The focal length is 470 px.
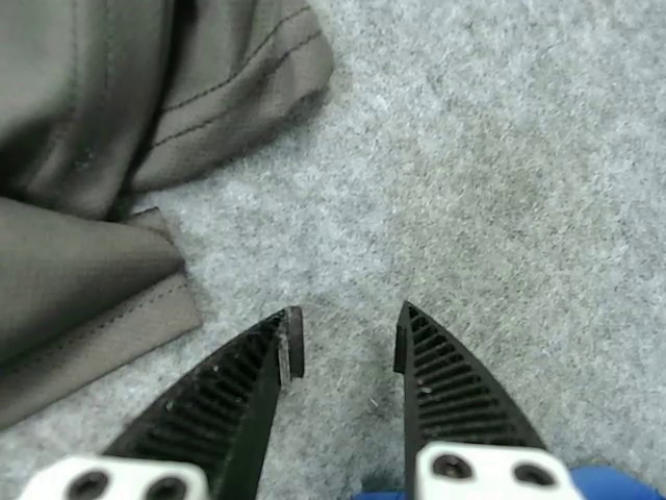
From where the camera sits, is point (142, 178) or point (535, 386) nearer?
point (142, 178)

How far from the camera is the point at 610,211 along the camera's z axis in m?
0.15

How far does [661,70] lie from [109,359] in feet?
0.63

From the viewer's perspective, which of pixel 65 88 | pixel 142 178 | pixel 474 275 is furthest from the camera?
pixel 474 275

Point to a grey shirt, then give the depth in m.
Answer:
(94,116), 0.101 m

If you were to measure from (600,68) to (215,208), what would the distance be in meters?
0.13

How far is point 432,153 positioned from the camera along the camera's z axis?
0.14 meters

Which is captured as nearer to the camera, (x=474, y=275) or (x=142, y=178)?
(x=142, y=178)

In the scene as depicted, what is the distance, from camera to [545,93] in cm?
14.8

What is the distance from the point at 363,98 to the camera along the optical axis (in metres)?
0.14

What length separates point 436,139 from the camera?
141mm

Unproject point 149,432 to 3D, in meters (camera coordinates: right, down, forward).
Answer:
(-0.030, 0.033, 0.084)

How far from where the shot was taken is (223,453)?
0.08 meters

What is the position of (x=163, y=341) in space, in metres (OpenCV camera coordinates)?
(-0.041, 0.026, 0.124)

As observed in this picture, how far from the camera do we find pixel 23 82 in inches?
3.84

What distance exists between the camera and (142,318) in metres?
0.12

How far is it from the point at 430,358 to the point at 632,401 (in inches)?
4.02

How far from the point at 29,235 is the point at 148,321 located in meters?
0.04
